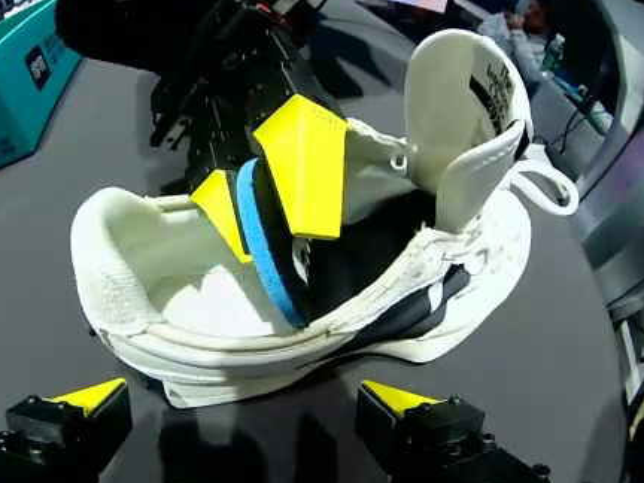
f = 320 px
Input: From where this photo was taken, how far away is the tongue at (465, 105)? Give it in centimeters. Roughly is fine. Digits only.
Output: 11
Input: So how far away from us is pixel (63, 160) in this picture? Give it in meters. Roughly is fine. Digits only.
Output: 0.23
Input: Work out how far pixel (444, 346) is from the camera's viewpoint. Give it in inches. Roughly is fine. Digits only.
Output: 7
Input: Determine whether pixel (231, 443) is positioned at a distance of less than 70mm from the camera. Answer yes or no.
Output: No.
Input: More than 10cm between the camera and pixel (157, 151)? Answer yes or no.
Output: Yes.
